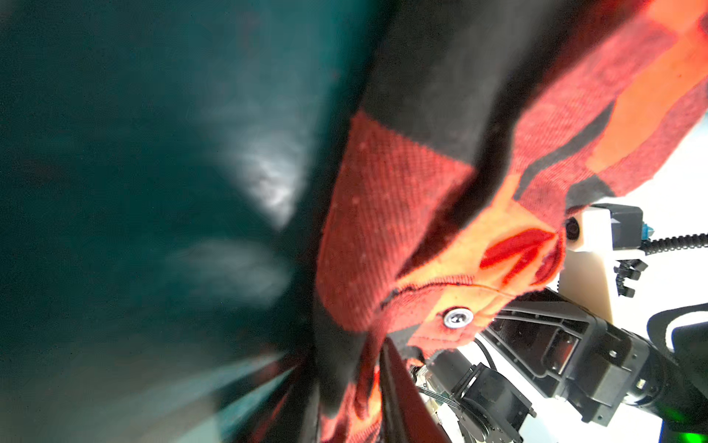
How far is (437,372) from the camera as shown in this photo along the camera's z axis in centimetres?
42.5

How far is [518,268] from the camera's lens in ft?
0.30

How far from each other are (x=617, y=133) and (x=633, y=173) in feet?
0.11

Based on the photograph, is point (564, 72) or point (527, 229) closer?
point (564, 72)

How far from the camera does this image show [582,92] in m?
0.05

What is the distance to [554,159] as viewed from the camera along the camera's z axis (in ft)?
0.23

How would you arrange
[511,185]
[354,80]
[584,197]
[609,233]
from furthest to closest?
[609,233] > [584,197] > [511,185] > [354,80]

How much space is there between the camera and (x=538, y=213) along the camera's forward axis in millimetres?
83

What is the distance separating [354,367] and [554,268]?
0.09 meters

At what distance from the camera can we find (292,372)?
0.08 m

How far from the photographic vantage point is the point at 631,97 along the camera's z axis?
67 millimetres

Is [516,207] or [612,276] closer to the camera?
[516,207]

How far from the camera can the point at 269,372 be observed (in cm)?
7.4

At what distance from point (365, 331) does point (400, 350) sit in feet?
0.11

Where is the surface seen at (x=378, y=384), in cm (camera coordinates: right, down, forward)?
(0.9, 5.3, 8.3)

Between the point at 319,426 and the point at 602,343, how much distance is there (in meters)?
0.24

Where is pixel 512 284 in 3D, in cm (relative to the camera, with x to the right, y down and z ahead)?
(6.2, 2.5, 9.5)
